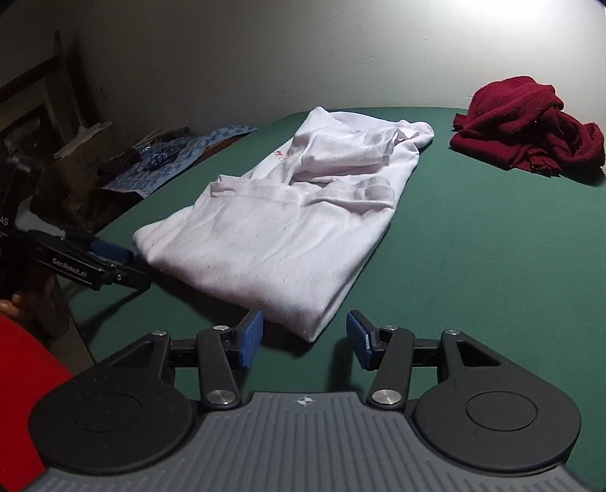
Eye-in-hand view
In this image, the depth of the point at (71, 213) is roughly 40.3 inches.
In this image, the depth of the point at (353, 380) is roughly 5.7 inches.
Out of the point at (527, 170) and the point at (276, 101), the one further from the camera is the point at (276, 101).
